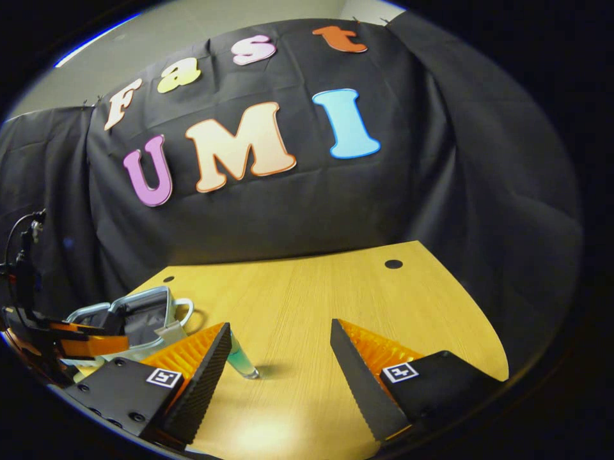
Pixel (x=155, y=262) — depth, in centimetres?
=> approximately 82.7 centimetres
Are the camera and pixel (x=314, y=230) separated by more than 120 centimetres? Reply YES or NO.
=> NO
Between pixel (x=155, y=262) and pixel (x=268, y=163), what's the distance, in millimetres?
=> approximately 800 millimetres
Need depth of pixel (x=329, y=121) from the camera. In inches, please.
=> approximately 23.1 inches
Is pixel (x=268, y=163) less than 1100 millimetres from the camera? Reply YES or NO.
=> YES
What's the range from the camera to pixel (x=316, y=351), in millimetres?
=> approximately 325 millimetres
